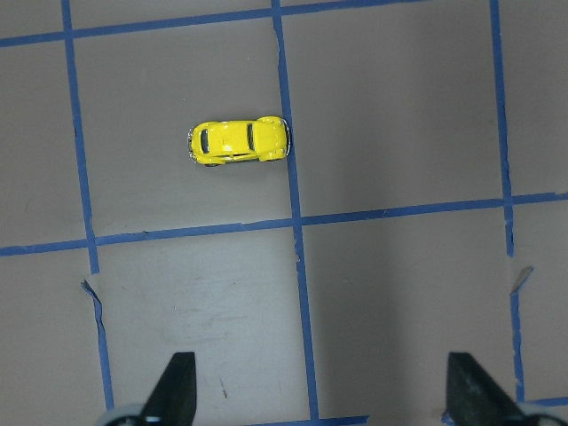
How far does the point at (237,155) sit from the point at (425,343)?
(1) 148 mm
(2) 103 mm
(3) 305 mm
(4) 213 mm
3

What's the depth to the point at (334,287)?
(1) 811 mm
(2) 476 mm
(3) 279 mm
2

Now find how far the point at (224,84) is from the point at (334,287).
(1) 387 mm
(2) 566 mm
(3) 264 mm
3

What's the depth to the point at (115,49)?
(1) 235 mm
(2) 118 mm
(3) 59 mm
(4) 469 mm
4

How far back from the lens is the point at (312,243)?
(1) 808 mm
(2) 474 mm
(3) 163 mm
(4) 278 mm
2

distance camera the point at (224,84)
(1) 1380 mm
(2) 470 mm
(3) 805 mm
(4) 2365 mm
2

